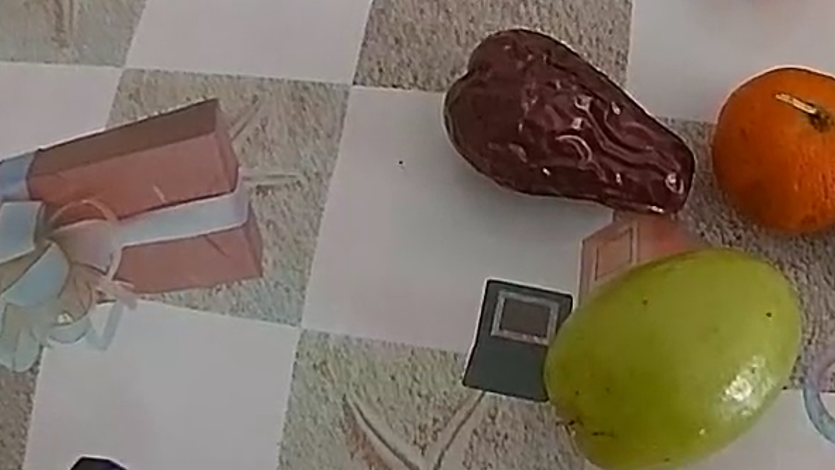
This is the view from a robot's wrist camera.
If this photo were cut into a left photo and a right photo, which one, right or left, would the smooth green fruit at (x=673, y=362) mostly be missing from?
left
In pixel coordinates with the origin at the top-left and y increasing downward, which has the smaller y value: the smooth green fruit at (x=673, y=362) or the wrinkled dark date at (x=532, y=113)?
the wrinkled dark date
Rotating the picture 90 degrees counterclockwise, which would sit farther left, the smooth green fruit at (x=673, y=362) or the wrinkled dark date?
the wrinkled dark date
Numbering them 1 and 2 from the right in this photo, which gets number 1, the wrinkled dark date or the smooth green fruit at (x=673, y=362)?
the smooth green fruit
